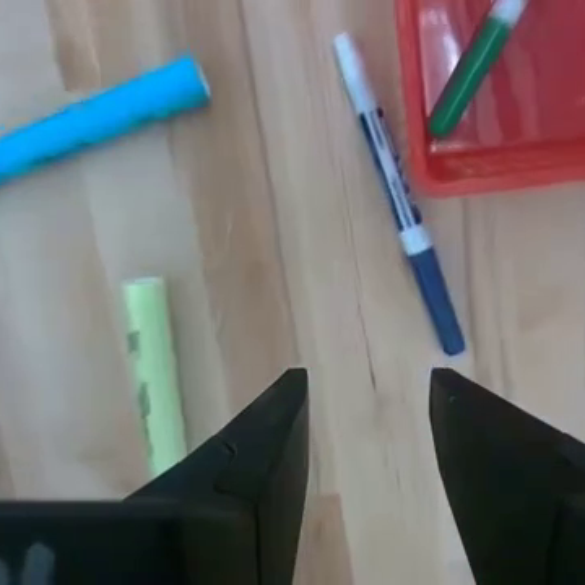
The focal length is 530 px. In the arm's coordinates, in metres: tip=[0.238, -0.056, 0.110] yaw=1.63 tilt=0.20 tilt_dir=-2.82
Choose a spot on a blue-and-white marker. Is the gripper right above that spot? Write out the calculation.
Blue-and-white marker: at (400, 203)
Going straight down, the gripper lands at: (358, 292)
Error right in the picture ≈ 0.015 m
Error up in the picture ≈ 0.038 m
Picture right, in the arm's axes = (cos(yaw), sin(yaw)) = (cos(1.63), sin(1.63)) = (-0.059, 0.998)
Picture up, in the arm's axes = (-sin(yaw), cos(yaw)) = (-0.998, -0.059)
Move = error right × picture right + error up × picture up = 0.015 × (-0.059, 0.998) + 0.038 × (-0.998, -0.059) = (-0.039, 0.013) m
Goal = tip + move = (0.238, -0.056) + (-0.039, 0.013) = (0.199, -0.043) m
Distance to move = √((-0.039)² + 0.013²) = 0.041 m
Lined up (within 0.02 m)? 0.041 ≥ 0.02, so no
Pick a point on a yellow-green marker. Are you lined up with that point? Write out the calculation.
Yellow-green marker: at (153, 392)
Going straight down, the gripper lands at: (358, 292)
Error right in the picture ≈ -0.088 m
Error up in the picture ≈ -0.042 m
Picture right, in the arm's axes = (cos(yaw), sin(yaw)) = (cos(1.63), sin(1.63)) = (-0.059, 0.998)
Picture up, in the arm's axes = (-sin(yaw), cos(yaw)) = (-0.998, -0.059)
Move = error right × picture right + error up × picture up = -0.088 × (-0.059, 0.998) + (-0.042) × (-0.998, -0.059) = (0.047, -0.085) m
Goal = tip + move = (0.238, -0.056) + (0.047, -0.085) = (0.285, -0.141) m
Distance to move = √(0.047² + (-0.085)²) = 0.097 m
Lined up (within 0.02 m)? 0.097 ≥ 0.02, so no
